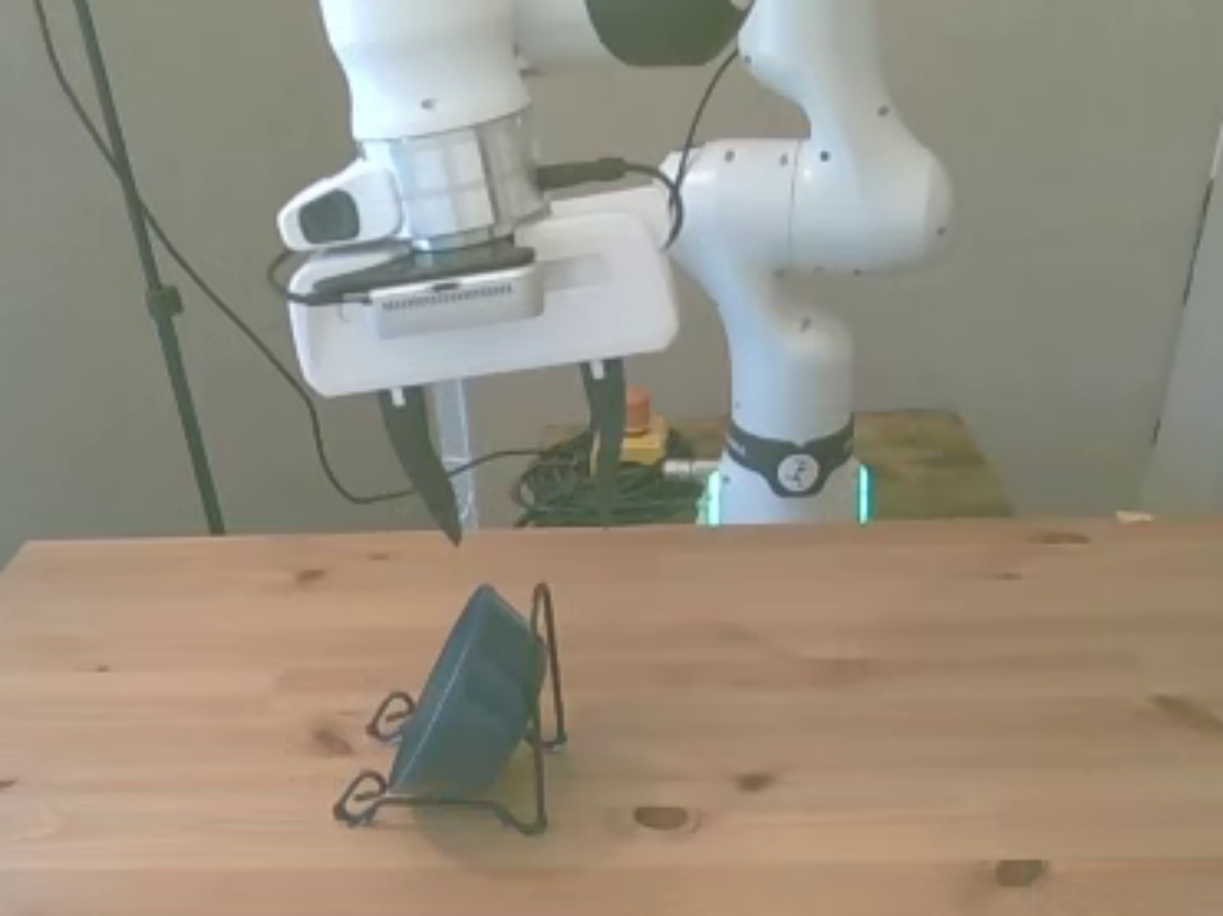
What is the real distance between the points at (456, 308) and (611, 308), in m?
0.079
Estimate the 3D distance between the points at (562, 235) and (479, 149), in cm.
5.9
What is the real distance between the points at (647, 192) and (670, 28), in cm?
7.4
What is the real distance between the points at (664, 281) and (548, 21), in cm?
13.3
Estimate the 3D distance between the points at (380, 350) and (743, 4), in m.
0.244
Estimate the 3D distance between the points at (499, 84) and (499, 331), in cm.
11.8
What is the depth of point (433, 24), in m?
0.569
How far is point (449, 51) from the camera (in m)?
0.578
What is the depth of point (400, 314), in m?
0.662
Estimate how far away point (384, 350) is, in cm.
67.2
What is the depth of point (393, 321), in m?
0.664
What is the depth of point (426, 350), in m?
0.670
